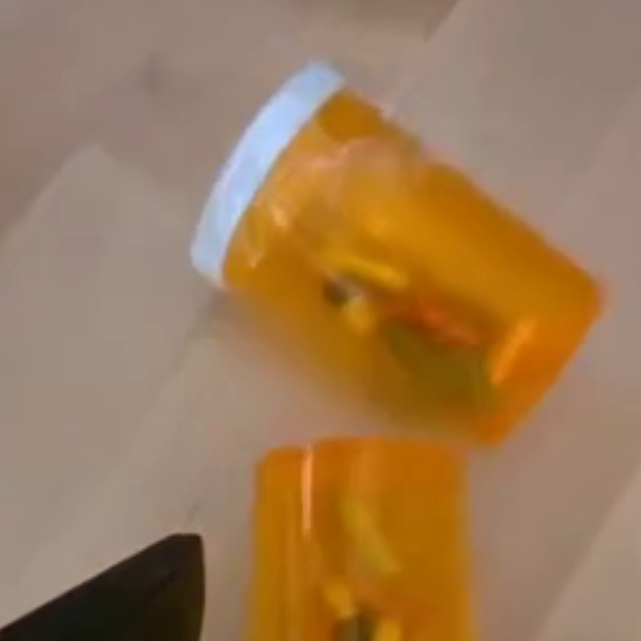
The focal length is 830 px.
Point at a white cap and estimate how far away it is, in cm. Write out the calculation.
Location: (311, 85)
Opposite edges: (197, 268), (320, 64)
Size in pixels = √((320 − 197)² + (268 − 64)²) = 238 px
Physical size ≈ 4.2 cm
Depth = focal length × physical size / size in pixels = 830 × 4.2 / 238 = 14.6 cm
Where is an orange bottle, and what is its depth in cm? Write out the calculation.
Location: (396, 275)
Opposite edges: (237, 148), (542, 391)
Size in pixels = √((542 − 237)² + (391 − 148)²) = 390 px
Physical size ≈ 6.9 cm
Depth = focal length × physical size / size in pixels = 830 × 6.9 / 390 = 14.7 cm
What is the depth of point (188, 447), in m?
0.17
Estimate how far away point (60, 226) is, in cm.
17.9
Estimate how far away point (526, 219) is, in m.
0.19
